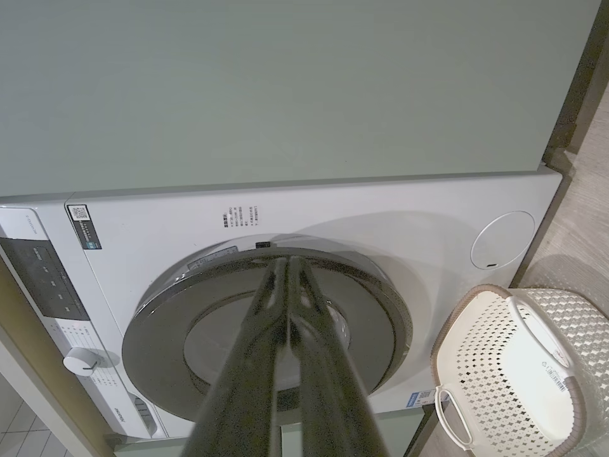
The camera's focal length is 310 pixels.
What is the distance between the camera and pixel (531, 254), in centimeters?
approximately 55.0 cm

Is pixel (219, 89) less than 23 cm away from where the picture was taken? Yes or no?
no

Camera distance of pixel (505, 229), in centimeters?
approximately 49.9 cm

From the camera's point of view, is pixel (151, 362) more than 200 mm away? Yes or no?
yes

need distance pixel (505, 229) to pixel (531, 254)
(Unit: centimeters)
approximately 10.3 cm

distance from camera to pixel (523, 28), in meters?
approximately 0.350 m

